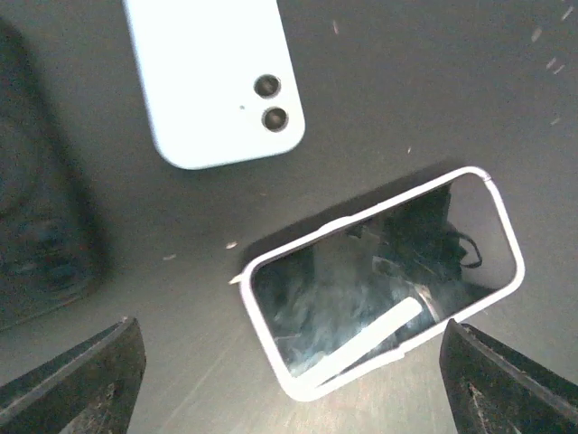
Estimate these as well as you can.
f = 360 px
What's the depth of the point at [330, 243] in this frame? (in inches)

Around 7.6in.

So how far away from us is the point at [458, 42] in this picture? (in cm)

It's about 21.7cm away.

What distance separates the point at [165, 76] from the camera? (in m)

About 0.177m.

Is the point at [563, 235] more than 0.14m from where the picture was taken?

Yep

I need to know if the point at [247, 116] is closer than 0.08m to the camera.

Nope

